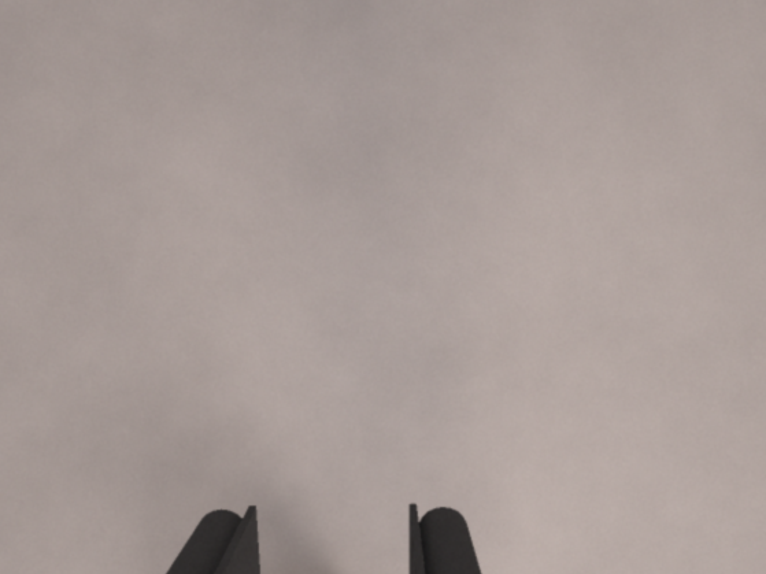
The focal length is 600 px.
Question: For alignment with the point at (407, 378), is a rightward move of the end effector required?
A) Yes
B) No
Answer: A

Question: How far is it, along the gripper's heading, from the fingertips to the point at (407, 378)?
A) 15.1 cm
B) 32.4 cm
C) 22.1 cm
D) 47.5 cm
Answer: A

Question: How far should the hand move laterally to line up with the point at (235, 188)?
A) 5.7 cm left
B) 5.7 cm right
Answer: A

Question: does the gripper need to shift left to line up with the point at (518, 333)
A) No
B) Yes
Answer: A

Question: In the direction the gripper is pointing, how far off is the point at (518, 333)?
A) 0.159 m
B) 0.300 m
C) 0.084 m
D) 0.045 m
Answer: A

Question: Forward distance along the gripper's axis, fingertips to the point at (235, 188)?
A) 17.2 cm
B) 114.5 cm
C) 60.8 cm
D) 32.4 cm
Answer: A

